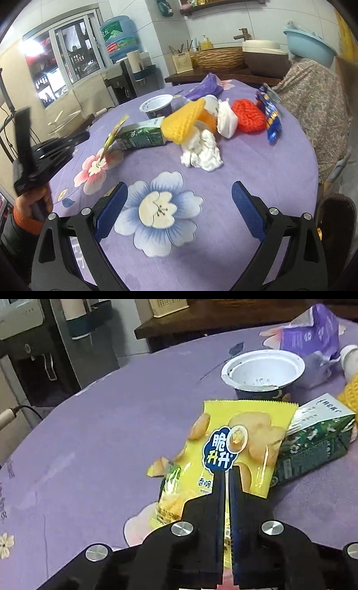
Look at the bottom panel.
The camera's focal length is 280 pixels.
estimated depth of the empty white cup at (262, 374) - 32 centimeters
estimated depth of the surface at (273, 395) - 27 centimeters
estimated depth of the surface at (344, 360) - 28 centimeters
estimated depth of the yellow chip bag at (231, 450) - 20 centimeters
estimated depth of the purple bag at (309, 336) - 36 centimeters
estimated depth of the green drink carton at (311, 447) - 20 centimeters
